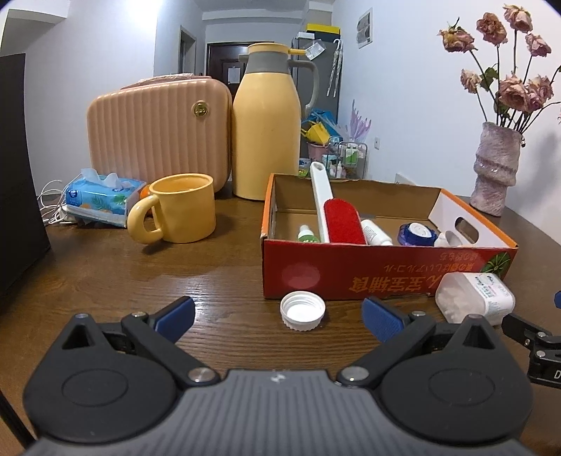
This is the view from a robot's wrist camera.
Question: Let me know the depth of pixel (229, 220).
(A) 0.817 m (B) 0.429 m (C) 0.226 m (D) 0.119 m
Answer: (B) 0.429 m

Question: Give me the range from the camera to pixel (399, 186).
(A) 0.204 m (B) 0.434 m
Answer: (B) 0.434 m

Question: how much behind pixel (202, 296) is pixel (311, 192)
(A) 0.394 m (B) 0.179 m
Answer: (B) 0.179 m

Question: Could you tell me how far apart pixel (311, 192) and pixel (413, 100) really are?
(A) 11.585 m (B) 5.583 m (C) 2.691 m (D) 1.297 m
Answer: (D) 1.297 m

